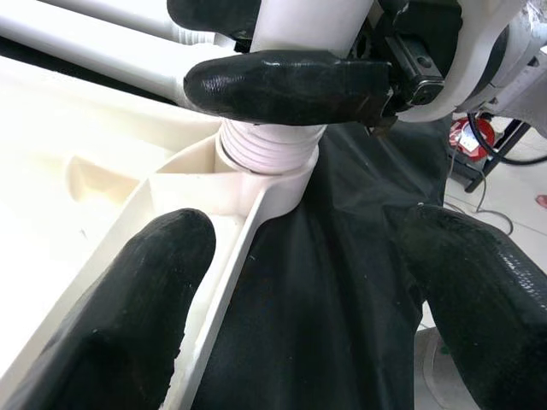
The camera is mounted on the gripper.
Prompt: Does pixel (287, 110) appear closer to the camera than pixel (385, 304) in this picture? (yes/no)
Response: yes

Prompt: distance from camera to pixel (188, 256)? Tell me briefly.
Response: Pixel (188, 256) sits about 8.0 centimetres away.

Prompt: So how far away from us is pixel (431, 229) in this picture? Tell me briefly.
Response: That's 8.5 centimetres.

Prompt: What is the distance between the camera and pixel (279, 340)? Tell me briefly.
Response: Depth: 13.0 centimetres.

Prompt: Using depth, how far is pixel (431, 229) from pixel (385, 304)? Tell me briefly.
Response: Straight line: 7.2 centimetres.

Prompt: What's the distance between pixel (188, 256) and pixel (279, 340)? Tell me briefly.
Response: roughly 6.7 centimetres

